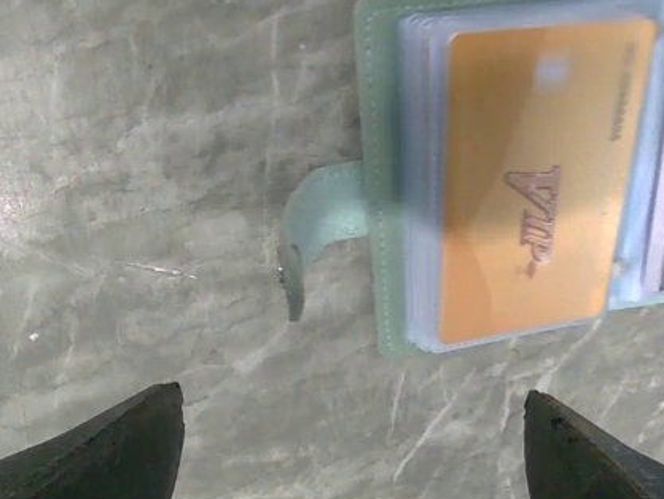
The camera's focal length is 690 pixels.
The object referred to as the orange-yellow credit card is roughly 8.4 centimetres long.
